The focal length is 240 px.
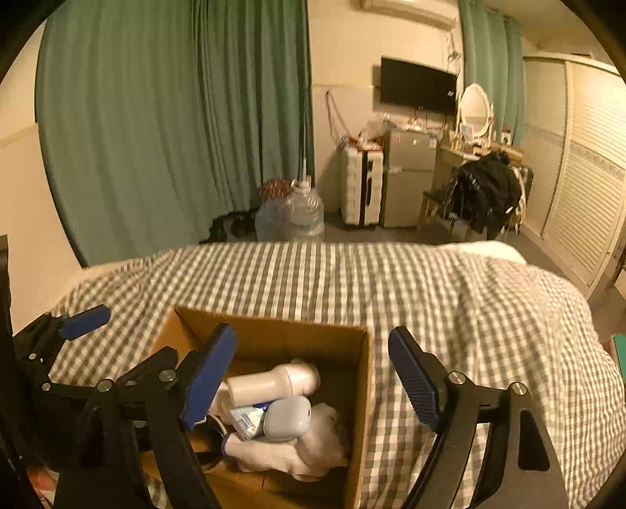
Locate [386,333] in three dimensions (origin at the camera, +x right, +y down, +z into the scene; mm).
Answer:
(99, 93, 302)

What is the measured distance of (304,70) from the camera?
4.977 ft

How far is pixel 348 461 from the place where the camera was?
0.17 metres

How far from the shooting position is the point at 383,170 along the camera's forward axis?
166.3 cm

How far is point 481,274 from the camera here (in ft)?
1.26

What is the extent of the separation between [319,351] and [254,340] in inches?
2.87

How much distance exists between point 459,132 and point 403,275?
2.06 meters

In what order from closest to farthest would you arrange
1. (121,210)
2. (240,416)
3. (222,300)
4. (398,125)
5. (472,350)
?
(240,416) < (472,350) < (222,300) < (121,210) < (398,125)

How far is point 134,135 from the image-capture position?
836 mm

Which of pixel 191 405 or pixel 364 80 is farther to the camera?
pixel 364 80

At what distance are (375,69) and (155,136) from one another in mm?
1720

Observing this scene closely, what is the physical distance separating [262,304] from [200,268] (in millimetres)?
169

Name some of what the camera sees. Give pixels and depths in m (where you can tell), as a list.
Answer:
- small fridge (408,176): 1.642 m
- grey-white checked bedcover (469,305): 0.293 m
- white bottle (274,382): 0.223 m
- blue-white packet (246,421): 0.200 m
- white sock (281,454): 0.177 m
- open cardboard box (363,376)

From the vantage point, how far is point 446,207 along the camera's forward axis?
1.08 meters

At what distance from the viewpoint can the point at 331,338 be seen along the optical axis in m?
0.23

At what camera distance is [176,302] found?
363 millimetres

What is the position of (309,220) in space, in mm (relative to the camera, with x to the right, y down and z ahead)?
(-23, -278, 1552)

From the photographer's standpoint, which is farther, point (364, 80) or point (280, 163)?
point (280, 163)
